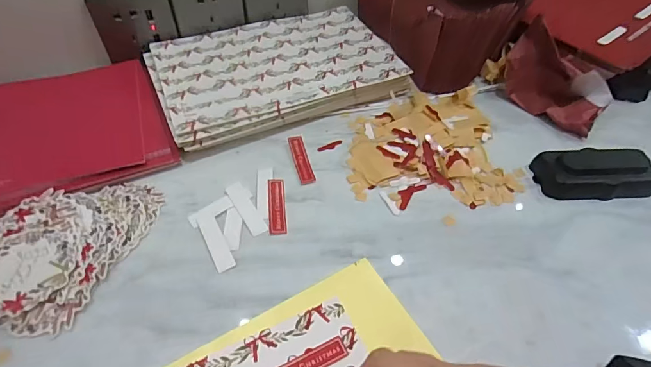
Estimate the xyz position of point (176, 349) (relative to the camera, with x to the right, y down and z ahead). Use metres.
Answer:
(-0.103, 0.115, 0.274)

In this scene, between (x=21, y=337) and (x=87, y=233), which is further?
(x=87, y=233)

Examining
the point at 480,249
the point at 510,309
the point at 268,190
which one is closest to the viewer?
the point at 510,309

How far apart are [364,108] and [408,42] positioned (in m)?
0.111

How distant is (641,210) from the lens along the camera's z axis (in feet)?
1.184

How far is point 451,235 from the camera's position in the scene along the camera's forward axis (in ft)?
1.112

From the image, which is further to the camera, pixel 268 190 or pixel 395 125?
pixel 395 125

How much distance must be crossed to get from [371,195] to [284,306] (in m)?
0.131

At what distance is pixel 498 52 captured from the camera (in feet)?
1.581

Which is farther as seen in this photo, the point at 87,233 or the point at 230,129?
the point at 230,129

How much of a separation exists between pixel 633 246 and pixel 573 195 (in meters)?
0.061

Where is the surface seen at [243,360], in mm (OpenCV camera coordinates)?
(-56, 121, 269)

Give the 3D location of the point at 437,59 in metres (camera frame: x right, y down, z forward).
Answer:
(0.125, -0.139, 0.442)

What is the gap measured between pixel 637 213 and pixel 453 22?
25.1cm

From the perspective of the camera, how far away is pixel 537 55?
44.5 centimetres

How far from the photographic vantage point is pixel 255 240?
33.3 centimetres

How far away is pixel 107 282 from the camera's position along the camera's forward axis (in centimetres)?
30.4

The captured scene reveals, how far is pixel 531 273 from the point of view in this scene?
31.6 centimetres

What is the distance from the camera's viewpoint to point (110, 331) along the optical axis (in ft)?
0.922

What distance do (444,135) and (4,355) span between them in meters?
0.404

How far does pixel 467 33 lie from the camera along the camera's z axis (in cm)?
41.4

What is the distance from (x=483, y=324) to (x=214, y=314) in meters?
0.198

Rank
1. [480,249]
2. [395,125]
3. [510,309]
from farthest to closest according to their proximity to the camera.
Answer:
[395,125] → [480,249] → [510,309]
